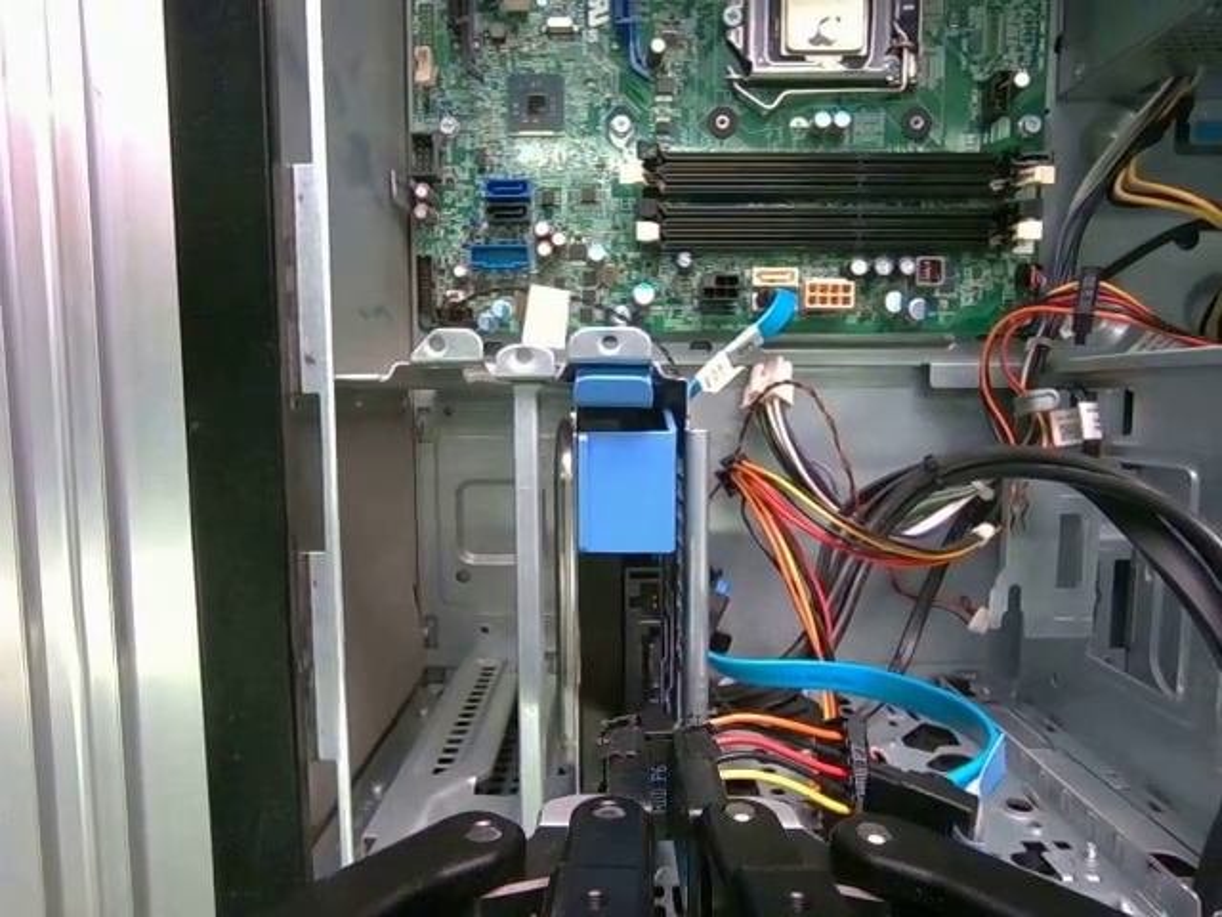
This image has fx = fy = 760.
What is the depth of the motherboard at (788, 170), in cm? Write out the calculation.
Real size ≈ 24.2 cm
Opposite edges: (407, 170), (1051, 170)
Apparent size = 1051 - 407 = 644 px
Distance from the camera = focal length * real size / apparent size = 760 * 24.2 / 644 = 28.6 cm
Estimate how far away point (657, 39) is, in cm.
28.0
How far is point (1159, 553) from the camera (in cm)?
20.8
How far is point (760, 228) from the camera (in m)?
0.293
